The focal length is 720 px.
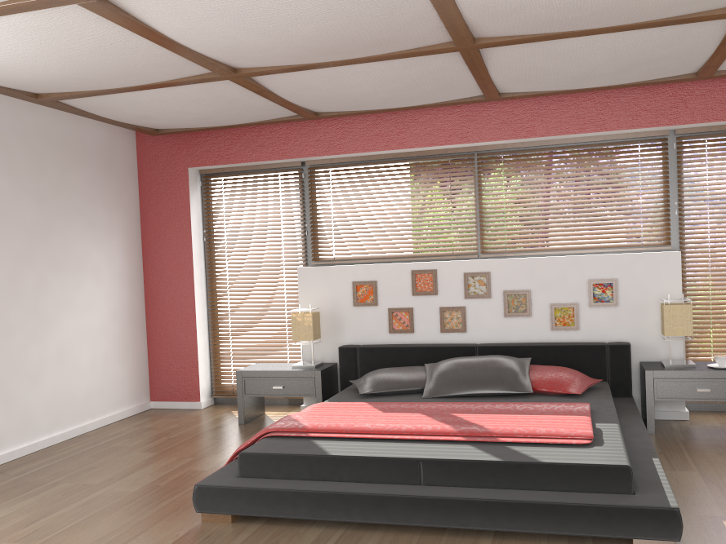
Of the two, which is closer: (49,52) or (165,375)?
(49,52)

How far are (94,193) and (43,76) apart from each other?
1.92m

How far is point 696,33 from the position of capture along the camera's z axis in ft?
12.8

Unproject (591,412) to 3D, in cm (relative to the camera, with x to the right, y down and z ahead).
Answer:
(131, 80, 412)

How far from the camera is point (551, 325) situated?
17.6 feet

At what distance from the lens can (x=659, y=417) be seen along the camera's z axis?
16.9ft

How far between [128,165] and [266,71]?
8.30ft

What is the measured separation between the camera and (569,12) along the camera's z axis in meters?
3.34

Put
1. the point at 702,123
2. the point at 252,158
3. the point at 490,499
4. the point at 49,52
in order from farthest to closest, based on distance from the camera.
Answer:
the point at 252,158, the point at 702,123, the point at 49,52, the point at 490,499

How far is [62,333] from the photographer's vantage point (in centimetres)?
539

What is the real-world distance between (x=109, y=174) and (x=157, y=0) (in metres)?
3.20

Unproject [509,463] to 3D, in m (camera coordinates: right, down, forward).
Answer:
(0.65, 0.86, 3.21)

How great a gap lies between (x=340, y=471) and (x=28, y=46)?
2.53m

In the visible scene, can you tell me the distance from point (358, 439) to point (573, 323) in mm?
2288

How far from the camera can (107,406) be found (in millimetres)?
5861

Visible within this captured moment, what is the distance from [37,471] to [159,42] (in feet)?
9.07

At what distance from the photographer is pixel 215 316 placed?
21.3 feet

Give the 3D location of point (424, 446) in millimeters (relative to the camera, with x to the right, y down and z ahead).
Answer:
(300, 856, 3531)

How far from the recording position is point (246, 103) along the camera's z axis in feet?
16.5

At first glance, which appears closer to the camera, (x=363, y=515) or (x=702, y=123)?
(x=363, y=515)

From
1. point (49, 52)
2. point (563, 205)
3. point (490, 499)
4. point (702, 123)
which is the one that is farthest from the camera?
point (563, 205)

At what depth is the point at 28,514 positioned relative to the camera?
3.72m

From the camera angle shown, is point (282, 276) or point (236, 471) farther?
point (282, 276)
